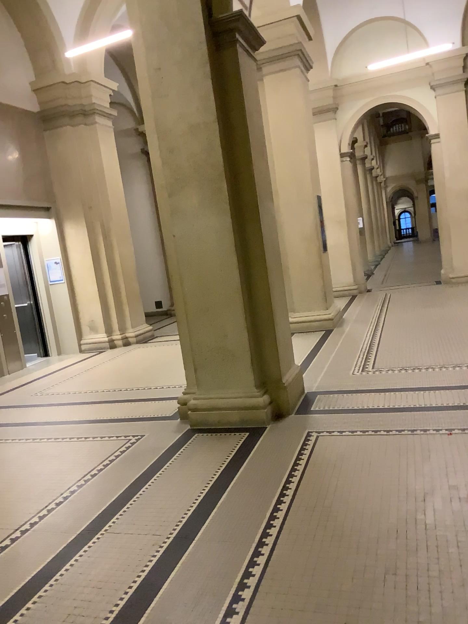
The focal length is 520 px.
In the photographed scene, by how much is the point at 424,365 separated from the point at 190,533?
124 inches

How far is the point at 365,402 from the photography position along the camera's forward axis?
168 inches

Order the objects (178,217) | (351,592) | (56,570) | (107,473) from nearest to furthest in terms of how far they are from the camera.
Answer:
(351,592)
(56,570)
(107,473)
(178,217)

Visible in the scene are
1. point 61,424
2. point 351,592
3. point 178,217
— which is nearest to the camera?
point 351,592

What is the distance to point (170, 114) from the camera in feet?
13.6

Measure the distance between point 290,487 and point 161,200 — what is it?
251 centimetres

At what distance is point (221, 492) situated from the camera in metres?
3.07

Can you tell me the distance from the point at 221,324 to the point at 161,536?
1.90m

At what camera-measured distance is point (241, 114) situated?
4.15 meters

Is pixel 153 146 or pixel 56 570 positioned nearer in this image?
pixel 56 570

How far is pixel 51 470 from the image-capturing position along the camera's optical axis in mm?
3816

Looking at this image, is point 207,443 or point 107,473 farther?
point 207,443

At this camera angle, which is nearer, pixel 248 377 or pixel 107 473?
pixel 107 473

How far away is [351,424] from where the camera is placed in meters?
3.85

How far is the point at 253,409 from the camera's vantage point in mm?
4230

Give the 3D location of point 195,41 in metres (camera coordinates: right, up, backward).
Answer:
(-0.29, 2.04, -3.99)

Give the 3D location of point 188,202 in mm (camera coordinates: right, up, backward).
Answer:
(-366, 833, -4191)

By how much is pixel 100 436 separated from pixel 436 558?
2.99m

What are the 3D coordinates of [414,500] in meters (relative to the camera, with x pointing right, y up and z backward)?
(0.94, -1.00, -2.67)

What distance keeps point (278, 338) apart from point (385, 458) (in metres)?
1.48

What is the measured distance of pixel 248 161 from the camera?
13.8 ft

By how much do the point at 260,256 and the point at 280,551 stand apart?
2.45m

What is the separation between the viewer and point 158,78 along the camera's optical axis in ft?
13.5
